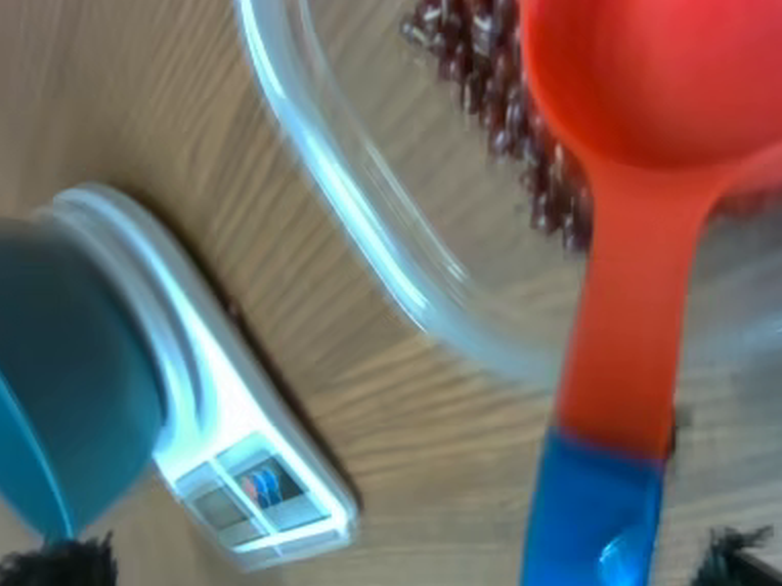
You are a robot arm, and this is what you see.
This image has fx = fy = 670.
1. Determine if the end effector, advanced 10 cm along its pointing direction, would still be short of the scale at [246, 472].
Yes.
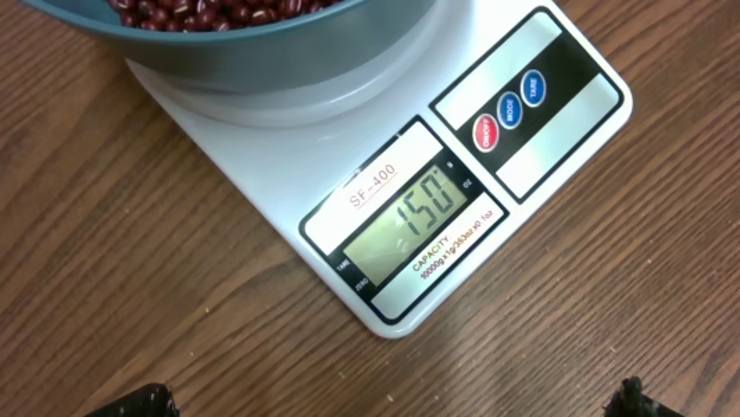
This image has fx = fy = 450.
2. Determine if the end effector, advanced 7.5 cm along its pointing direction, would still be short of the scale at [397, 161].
Yes.
